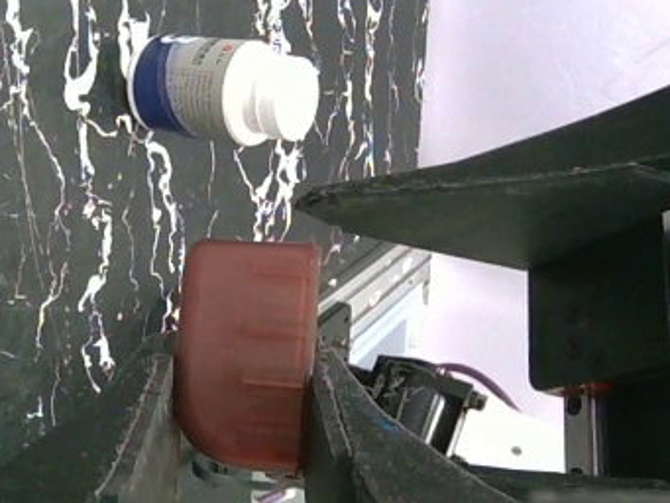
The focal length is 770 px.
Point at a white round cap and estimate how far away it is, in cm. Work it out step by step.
Pixel: (285, 95)
Endpoints: (276, 139), (294, 58)
Size in pixels = sqrt((294 - 276)**2 + (139 - 58)**2) = 83 px
Actual size ~ 3.8 cm
Depth = focal length * actual size / size in pixels = 770 * 3.8 / 83 = 35.3 cm
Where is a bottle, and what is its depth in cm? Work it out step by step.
Pixel: (211, 89)
Endpoints: (127, 84), (317, 97)
Size in pixels = sqrt((317 - 127)**2 + (97 - 84)**2) = 190 px
Actual size ~ 9.6 cm
Depth = focal length * actual size / size in pixels = 770 * 9.6 / 190 = 38.9 cm
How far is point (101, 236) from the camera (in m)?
0.398
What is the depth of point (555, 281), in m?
0.221
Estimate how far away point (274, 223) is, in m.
0.544
